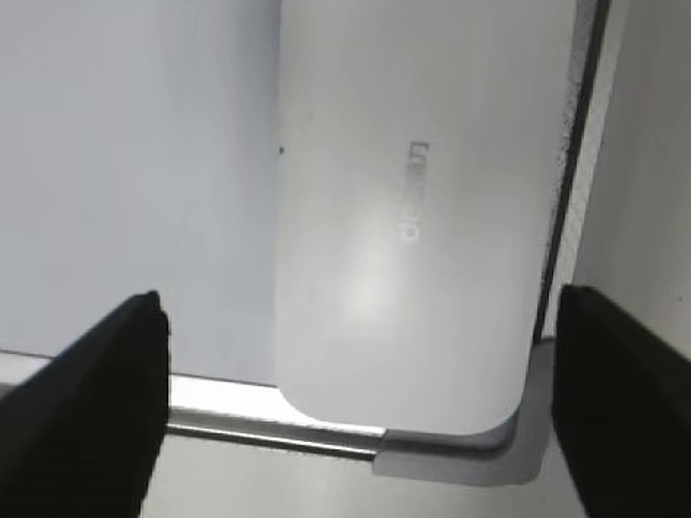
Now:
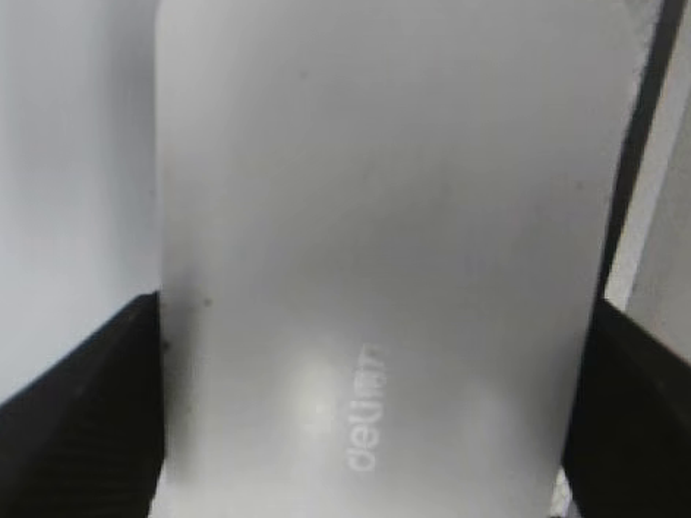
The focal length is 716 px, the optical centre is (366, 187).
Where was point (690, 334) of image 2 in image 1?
[651, 205]
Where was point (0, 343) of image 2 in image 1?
[124, 208]
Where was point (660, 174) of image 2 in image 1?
[622, 73]
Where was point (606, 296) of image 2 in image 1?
[583, 165]
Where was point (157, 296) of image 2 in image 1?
on the gripper
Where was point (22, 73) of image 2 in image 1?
out of view
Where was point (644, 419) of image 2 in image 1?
on the gripper
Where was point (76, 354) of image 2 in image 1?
on the gripper
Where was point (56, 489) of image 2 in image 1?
on the gripper
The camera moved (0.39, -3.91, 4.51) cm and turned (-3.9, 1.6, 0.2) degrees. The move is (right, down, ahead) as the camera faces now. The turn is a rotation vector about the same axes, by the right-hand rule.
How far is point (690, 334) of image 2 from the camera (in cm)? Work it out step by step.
In image 1: (651, 205)
Lens distortion: small
Without the rotation = (651, 205) rotated by (3.9, -1.6, -0.2) degrees = (628, 155)
Parallax in y = 155 - 334 = -179 px
Pixels from centre = 155 - 187 = -32 px
Depth = (focal length * move down - pixels from centre * move ahead) / parallax = (716 * (-3.91) - (-32) * 4.51) / (-179) = (-2799.56 - (-144.32)) / (-179) = -2655.24 / (-179) = 14.8 cm
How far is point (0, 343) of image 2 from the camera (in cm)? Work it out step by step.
In image 1: (124, 208)
Lens distortion: small
Without the rotation = (124, 208) rotated by (3.9, -1.6, -0.2) degrees = (101, 160)
Parallax in y = 160 - 343 = -183 px
Pixels from centre = 160 - 187 = -27 px
Depth = (focal length * move down - pixels from centre * move ahead) / parallax = (716 * (-3.91) - (-27) * 4.51) / (-183) = (-2799.56 - (-121.77)) / (-183) = -2677.79 / (-183) = 14.6 cm
